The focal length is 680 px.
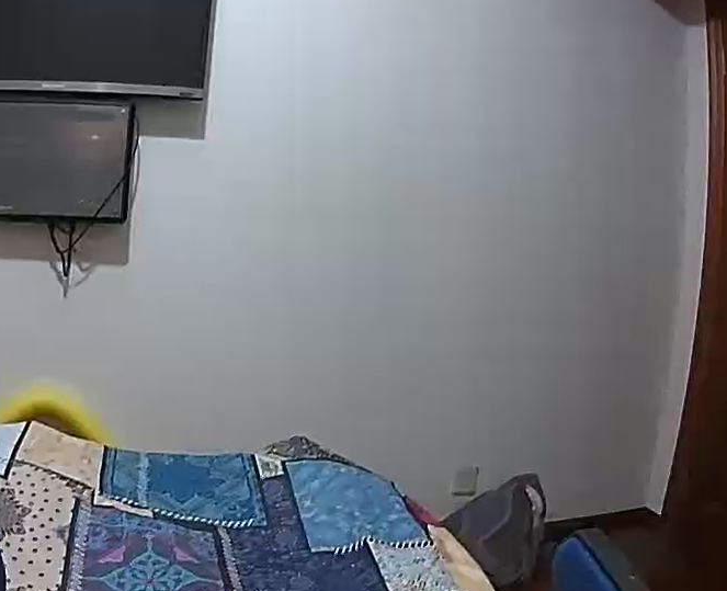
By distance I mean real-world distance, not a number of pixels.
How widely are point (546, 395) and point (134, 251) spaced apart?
133.3cm

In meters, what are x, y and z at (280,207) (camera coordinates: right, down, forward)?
(-0.212, -0.228, 1.724)

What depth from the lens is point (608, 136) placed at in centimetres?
209.3

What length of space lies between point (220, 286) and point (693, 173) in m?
1.722

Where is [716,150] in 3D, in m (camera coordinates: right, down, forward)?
(1.265, -0.527, 2.131)

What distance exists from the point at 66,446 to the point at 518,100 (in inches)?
62.79

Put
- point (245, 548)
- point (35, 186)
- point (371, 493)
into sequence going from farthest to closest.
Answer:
point (35, 186)
point (371, 493)
point (245, 548)

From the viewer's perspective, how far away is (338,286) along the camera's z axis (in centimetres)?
180.3

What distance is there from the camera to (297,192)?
5.699ft

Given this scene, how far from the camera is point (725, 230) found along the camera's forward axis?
2.092 m

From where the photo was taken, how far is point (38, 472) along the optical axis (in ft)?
2.724

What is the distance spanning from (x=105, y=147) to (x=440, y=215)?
922mm

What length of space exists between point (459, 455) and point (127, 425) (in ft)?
3.252

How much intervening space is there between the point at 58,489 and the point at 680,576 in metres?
1.996

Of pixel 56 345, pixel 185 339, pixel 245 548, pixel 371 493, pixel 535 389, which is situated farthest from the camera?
pixel 535 389

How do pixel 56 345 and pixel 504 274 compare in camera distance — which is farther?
pixel 504 274

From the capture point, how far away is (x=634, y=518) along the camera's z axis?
2310 mm

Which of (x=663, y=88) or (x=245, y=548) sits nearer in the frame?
(x=245, y=548)

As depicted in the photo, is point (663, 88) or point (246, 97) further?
point (663, 88)

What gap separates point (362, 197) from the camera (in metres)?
1.802

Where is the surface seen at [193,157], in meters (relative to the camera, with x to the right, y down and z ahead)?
(-0.419, -0.351, 1.630)

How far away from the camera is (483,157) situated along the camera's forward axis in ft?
6.316

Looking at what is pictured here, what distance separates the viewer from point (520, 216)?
6.537 feet
